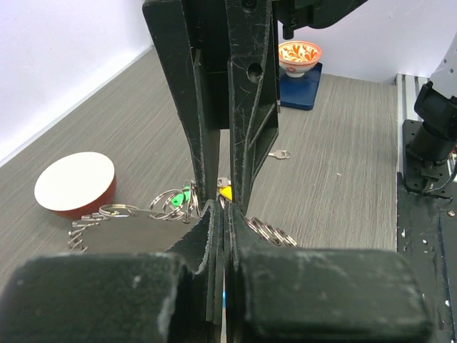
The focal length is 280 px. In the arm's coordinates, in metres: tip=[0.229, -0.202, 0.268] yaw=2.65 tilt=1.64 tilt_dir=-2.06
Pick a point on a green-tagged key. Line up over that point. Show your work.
Green-tagged key: at (176, 200)
Going straight down, the gripper lands at: (237, 335)
Error right in the picture ~ -0.095 m
Error up in the picture ~ 0.198 m
Picture right, in the arm's axes = (cos(yaw), sin(yaw)) = (cos(2.65), sin(2.65)) = (-0.882, 0.472)
Picture up, in the arm's axes = (-sin(yaw), cos(yaw)) = (-0.472, -0.882)
Move = error right * picture right + error up * picture up = -0.095 * (-0.882, 0.472) + 0.198 * (-0.472, -0.882) = (-0.010, -0.219) m
Target = tip + move = (0.229, -0.202) + (-0.010, -0.219) = (0.219, -0.421) m
Distance to move = sqrt((-0.010)**2 + (-0.219)**2) = 0.219 m
Lined up before moving (within 0.02 m)? 0.219 >= 0.02, so no
